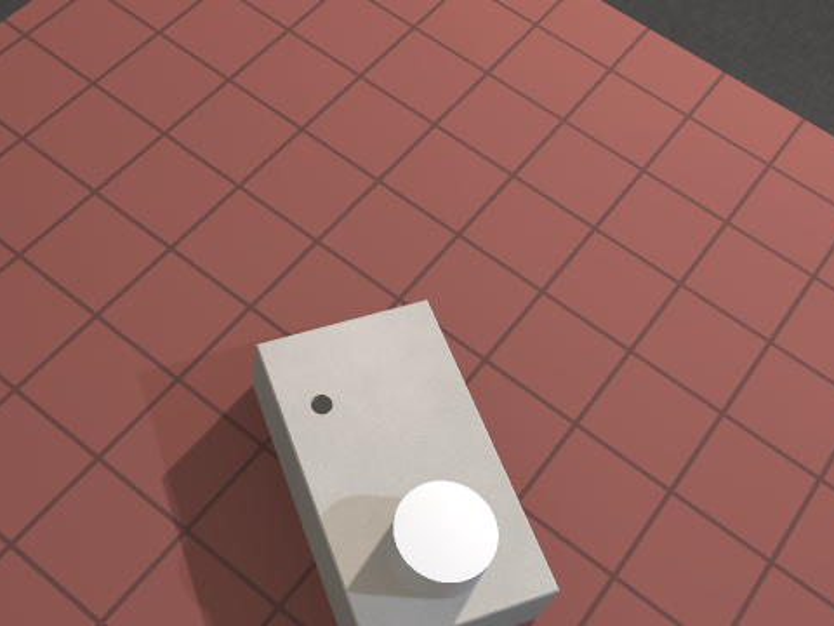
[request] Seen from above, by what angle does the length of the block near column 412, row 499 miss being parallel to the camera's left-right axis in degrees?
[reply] 68 degrees.
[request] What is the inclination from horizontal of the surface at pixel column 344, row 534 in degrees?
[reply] 0 degrees.
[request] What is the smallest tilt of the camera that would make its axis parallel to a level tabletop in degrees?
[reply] 58 degrees.
